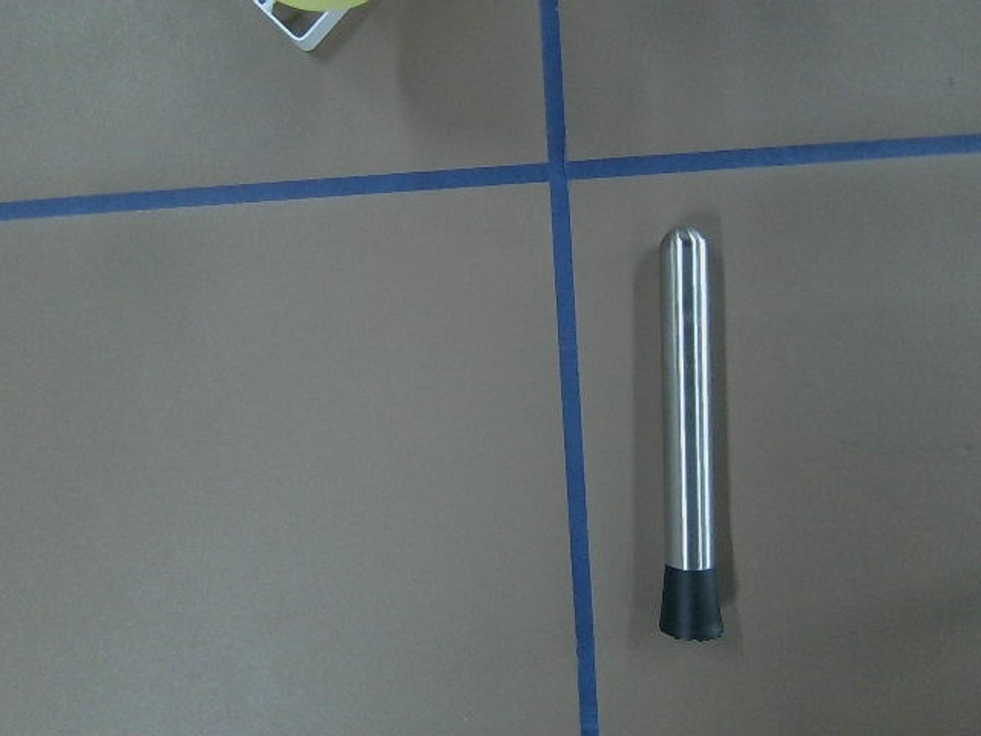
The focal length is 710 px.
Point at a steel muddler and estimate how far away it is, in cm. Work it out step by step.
Position in the image: (688, 445)
Endpoints: (691, 227), (691, 640)
Size in the image = 640 − 227 = 413 px
Real size ≈ 21.0 cm
Depth = focal length × real size / size in the image = 710 × 21.0 / 413 = 36.1 cm
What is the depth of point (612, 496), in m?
0.385
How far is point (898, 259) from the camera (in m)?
0.374
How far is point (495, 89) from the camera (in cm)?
37.6
